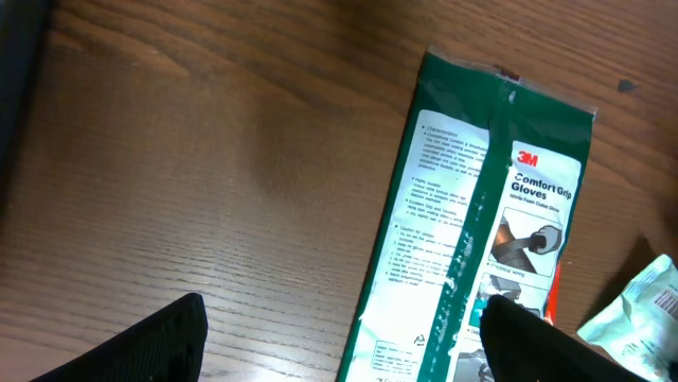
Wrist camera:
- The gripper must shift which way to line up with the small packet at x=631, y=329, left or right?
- Right.
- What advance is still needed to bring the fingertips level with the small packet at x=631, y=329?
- 4.8 inches.
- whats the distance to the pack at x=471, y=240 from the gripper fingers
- 6.5 inches.
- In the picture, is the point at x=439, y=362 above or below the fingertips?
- Below.
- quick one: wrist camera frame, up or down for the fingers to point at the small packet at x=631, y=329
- Down.
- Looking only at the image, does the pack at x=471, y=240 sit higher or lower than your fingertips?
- Higher.
